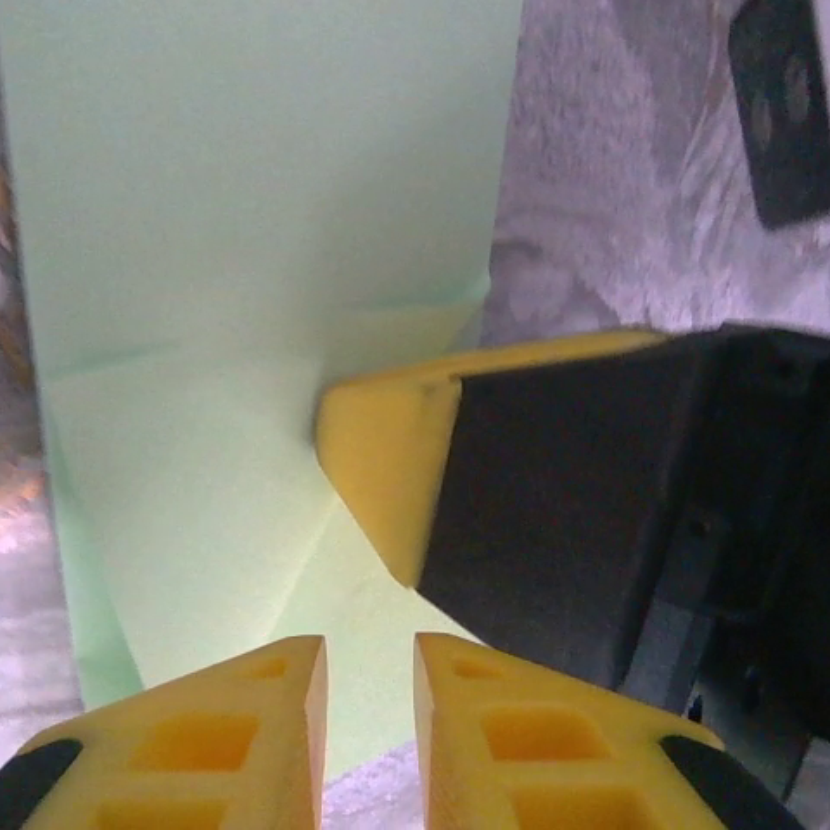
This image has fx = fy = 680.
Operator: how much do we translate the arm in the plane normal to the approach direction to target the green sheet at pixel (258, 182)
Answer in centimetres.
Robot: left: 1.8, then up: 5.8
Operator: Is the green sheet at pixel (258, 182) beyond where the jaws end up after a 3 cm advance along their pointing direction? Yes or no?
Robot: Yes
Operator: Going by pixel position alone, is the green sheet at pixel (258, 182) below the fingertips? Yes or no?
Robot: No
